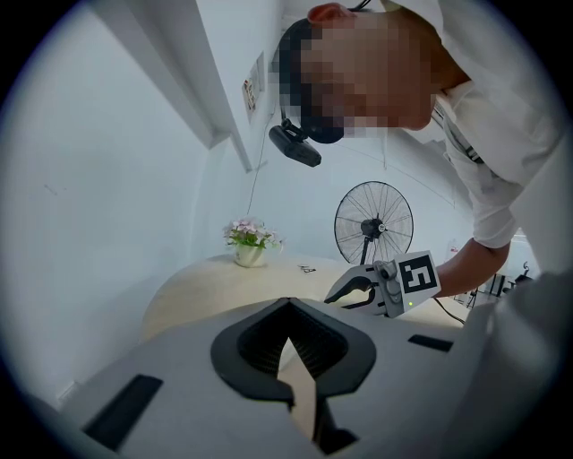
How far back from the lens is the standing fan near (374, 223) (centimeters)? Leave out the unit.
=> 104.0
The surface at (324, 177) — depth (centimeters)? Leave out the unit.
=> 156.9
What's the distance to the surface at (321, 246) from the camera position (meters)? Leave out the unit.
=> 1.595
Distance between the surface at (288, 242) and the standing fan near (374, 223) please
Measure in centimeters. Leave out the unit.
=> 91.6
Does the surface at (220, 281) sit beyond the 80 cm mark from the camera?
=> No
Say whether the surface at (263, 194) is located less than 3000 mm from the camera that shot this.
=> Yes
